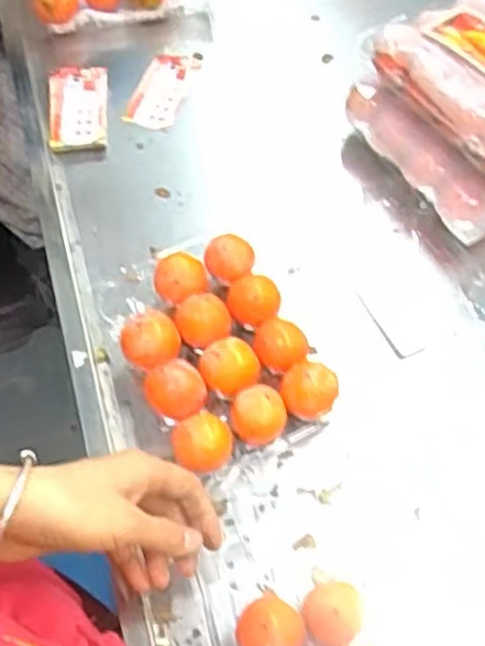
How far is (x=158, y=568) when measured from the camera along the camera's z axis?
0.481 metres

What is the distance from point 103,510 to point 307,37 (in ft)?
1.983

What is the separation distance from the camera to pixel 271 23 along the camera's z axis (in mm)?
845

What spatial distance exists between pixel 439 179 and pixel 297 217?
0.436 ft

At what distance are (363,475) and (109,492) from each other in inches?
8.77

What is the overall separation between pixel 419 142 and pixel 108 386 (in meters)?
0.347

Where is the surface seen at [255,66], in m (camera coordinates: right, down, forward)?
(0.015, -0.266, 0.813)

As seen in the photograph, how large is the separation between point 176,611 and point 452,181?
0.422 meters

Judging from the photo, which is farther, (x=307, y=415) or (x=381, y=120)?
(x=381, y=120)

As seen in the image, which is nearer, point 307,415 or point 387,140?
point 307,415

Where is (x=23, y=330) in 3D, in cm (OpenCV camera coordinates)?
(-43.2, 1.8, 152.7)

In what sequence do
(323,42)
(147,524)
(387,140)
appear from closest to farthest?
(147,524)
(387,140)
(323,42)

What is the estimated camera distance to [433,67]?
65.0cm

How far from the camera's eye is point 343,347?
63.7 centimetres

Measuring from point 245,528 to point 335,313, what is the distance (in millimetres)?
206

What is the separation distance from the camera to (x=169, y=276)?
611mm

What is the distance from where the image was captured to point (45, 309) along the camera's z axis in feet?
4.931

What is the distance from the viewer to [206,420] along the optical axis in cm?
55.4

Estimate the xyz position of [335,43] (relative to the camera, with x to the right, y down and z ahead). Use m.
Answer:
(0.102, -0.299, 0.833)

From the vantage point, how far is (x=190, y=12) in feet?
2.716

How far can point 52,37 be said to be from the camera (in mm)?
828

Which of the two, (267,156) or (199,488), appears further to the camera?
(267,156)

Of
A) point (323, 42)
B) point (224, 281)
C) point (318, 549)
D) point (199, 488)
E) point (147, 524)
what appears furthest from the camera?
point (323, 42)
